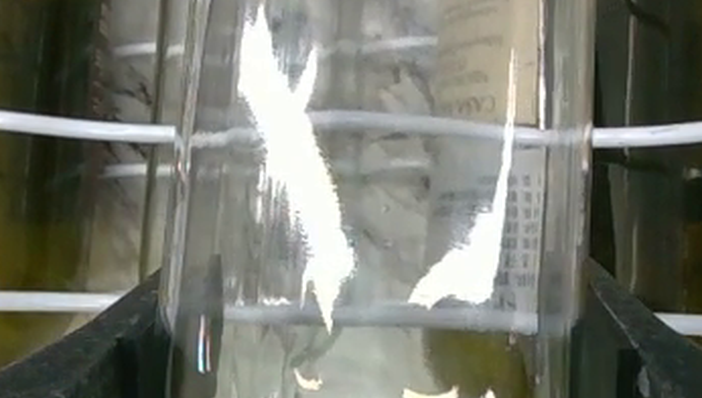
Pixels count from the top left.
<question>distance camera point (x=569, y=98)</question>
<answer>119 mm</answer>
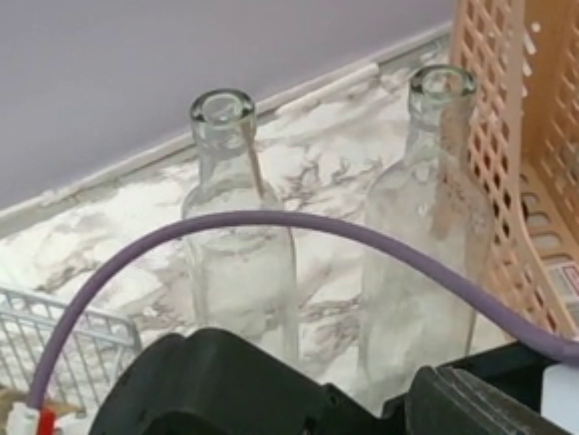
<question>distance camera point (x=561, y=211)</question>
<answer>701 mm</answer>
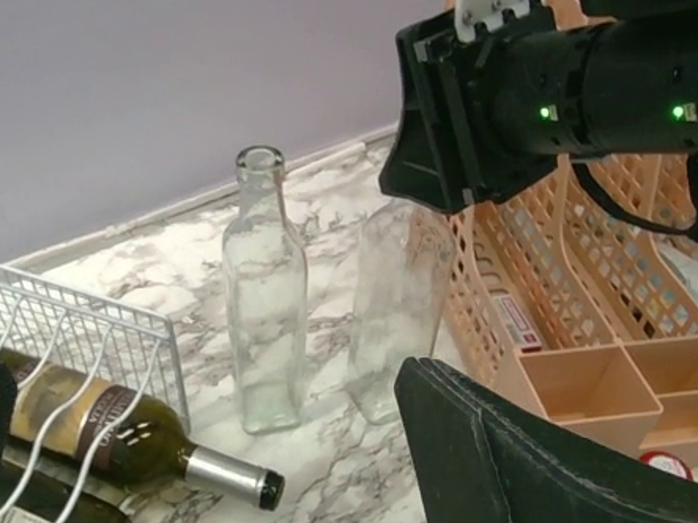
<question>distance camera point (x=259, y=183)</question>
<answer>418 mm</answer>
